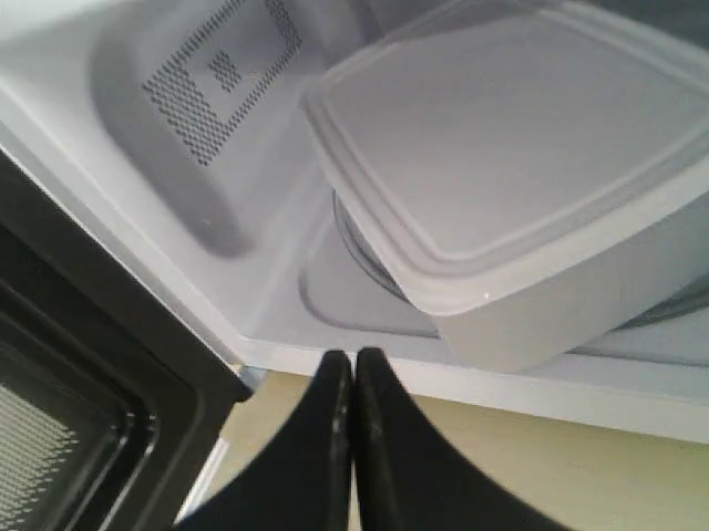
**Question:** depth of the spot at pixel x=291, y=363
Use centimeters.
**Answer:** Relative to the camera, the spot at pixel x=291, y=363 sits at a depth of 27 centimeters.

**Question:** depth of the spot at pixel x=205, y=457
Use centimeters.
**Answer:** Relative to the camera, the spot at pixel x=205, y=457 sits at a depth of 27 centimeters.

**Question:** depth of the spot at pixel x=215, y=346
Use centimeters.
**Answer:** Relative to the camera, the spot at pixel x=215, y=346 sits at a depth of 28 centimeters.

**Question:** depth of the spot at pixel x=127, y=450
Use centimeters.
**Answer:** Relative to the camera, the spot at pixel x=127, y=450 sits at a depth of 25 centimeters.

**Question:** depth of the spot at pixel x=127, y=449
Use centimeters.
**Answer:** Relative to the camera, the spot at pixel x=127, y=449 sits at a depth of 25 centimeters.

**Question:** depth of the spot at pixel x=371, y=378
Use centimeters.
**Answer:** Relative to the camera, the spot at pixel x=371, y=378 sits at a depth of 10 centimeters.

